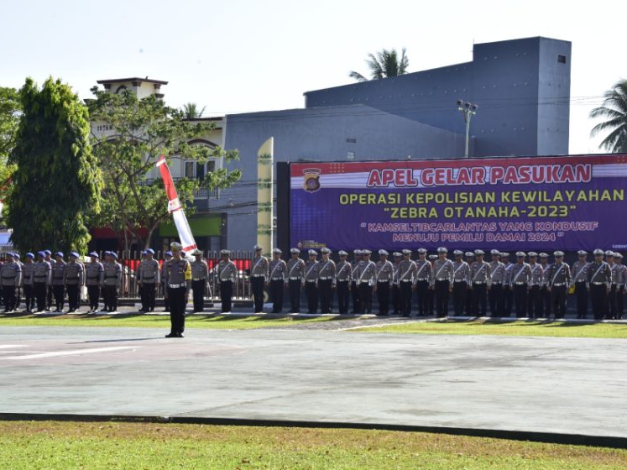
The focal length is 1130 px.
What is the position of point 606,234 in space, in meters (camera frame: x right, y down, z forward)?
(8.23, -0.01, 31.73)

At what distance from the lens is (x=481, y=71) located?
224ft

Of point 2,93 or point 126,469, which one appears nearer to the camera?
point 126,469

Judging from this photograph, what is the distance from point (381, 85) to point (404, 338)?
5468 centimetres

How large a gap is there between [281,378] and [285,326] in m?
12.0

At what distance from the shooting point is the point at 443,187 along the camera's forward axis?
110ft

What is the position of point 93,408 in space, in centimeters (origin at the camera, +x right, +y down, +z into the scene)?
(-211, 166, 1089)

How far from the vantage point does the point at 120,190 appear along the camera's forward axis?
51.0 meters

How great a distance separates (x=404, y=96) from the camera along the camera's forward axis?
72.9 m

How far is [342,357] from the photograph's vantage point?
1654 cm

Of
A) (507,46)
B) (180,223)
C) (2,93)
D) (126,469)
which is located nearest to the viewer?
(126,469)

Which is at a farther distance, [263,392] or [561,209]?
[561,209]

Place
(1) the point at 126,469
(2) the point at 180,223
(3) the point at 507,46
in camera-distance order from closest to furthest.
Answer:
(1) the point at 126,469 < (2) the point at 180,223 < (3) the point at 507,46

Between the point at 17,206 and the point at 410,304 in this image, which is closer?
the point at 410,304

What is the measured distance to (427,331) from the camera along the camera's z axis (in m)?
23.5

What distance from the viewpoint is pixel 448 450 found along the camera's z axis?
8.67 metres

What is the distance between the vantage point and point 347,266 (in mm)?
31195

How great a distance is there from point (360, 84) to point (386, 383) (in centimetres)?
6366

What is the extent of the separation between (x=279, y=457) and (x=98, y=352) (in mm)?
9905

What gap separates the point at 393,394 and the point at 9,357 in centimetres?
719

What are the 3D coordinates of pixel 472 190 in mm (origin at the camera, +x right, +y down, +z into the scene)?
(4689, -1296, 33233)

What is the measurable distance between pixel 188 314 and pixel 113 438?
72.3 feet

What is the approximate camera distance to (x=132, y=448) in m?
8.78
